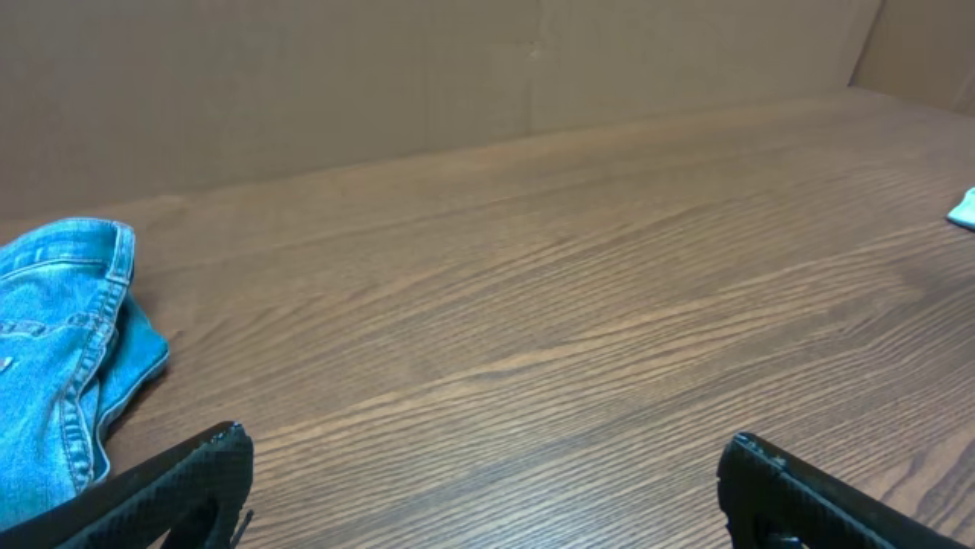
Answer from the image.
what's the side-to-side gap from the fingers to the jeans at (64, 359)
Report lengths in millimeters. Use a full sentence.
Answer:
Lining my fingers up with the jeans at (64, 359) takes a sideways move of 237mm left.
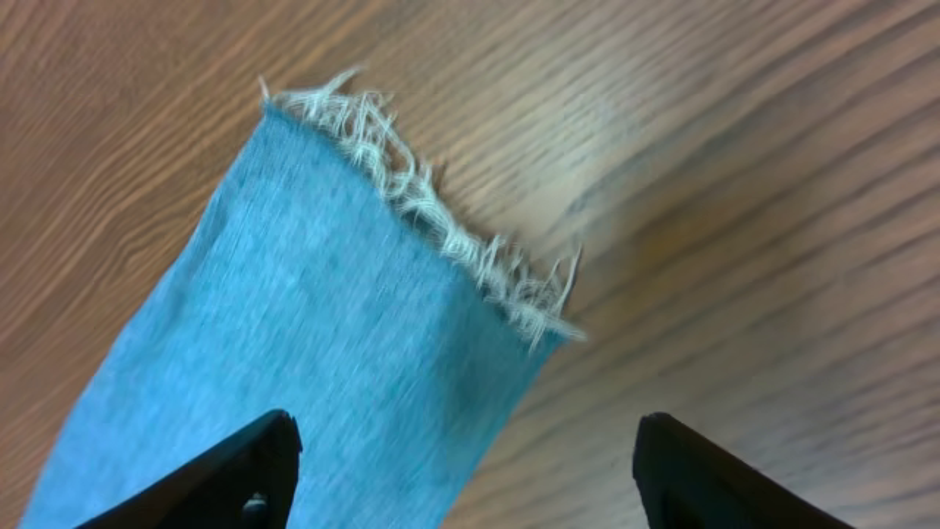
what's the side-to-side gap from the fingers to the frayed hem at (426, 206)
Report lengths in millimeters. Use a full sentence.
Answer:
Lining my fingers up with the frayed hem at (426, 206) takes a sideways move of 15mm left.
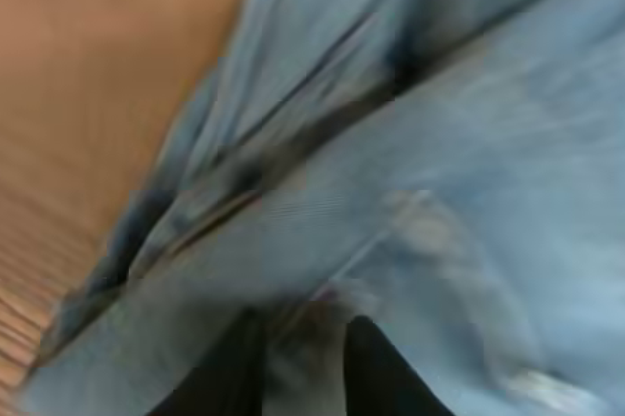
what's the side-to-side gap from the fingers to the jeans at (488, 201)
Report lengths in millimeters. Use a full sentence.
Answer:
Lining my fingers up with the jeans at (488, 201) takes a sideways move of 73mm right.
